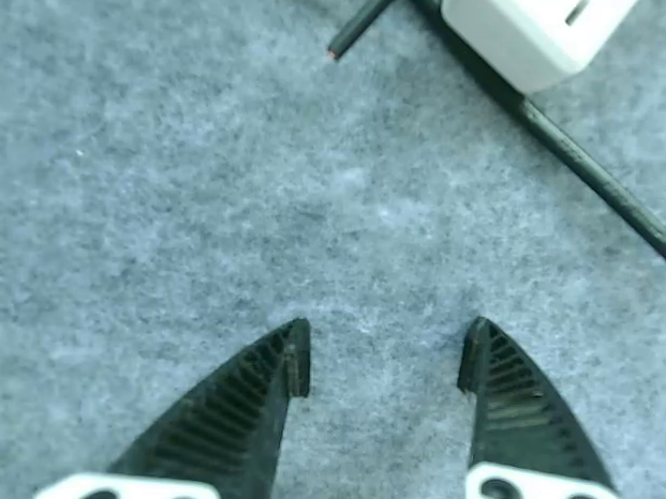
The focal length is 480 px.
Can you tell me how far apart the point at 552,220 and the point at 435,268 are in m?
0.04

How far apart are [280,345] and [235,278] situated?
3.9 cm

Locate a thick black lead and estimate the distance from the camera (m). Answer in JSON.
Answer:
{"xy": [593, 166], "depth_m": 0.137}

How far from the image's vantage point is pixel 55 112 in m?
0.15

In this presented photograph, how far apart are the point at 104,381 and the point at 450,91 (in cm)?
13.9

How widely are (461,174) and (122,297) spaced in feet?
0.36

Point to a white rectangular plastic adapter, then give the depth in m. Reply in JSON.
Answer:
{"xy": [534, 21], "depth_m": 0.114}

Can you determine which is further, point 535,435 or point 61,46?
point 61,46

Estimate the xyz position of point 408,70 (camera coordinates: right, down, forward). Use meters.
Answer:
(0.023, -0.054, 0.144)

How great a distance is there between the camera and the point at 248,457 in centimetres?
8.7

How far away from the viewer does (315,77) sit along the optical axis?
0.14m

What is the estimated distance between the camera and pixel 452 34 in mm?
140

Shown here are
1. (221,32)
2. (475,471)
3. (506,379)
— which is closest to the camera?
(475,471)

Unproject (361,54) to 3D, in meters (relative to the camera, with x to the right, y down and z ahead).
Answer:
(0.009, -0.058, 0.144)

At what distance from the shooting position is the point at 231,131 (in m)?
0.15

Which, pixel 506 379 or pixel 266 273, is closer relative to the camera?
pixel 506 379

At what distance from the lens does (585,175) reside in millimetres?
138

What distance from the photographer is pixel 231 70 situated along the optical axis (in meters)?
0.14

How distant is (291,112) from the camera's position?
0.15 m
